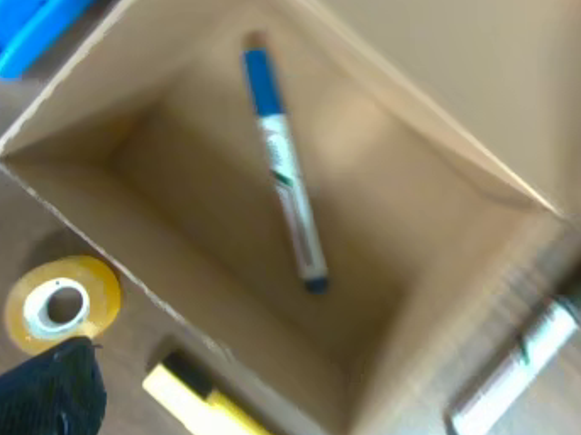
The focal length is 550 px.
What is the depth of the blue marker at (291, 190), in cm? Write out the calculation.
True size ≈ 15.3 cm
Opposite edges: (249, 35), (319, 291)
Size in the image = sqrt((319 - 249)^2 + (291 - 35)^2) = 265 px
Depth = focal length * true size / size in the image = 550 * 15.3 / 265 = 31.8 cm
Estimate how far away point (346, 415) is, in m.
0.252
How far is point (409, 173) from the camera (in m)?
0.321
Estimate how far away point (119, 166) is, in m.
0.315
